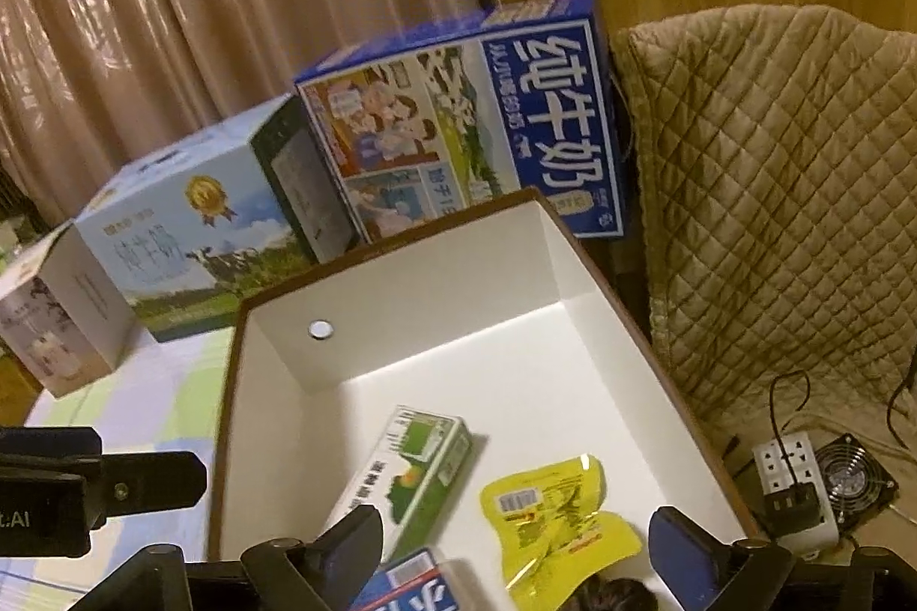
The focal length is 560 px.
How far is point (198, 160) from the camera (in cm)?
43.1
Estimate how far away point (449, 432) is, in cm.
37.0
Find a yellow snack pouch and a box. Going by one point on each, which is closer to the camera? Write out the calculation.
Yellow snack pouch: at (548, 520), depth: about 32.4 cm
Box: at (435, 118), depth: about 44.7 cm
Comparison: 32.4 < 44.7
Closer to the camera: yellow snack pouch
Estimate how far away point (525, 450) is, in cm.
38.5
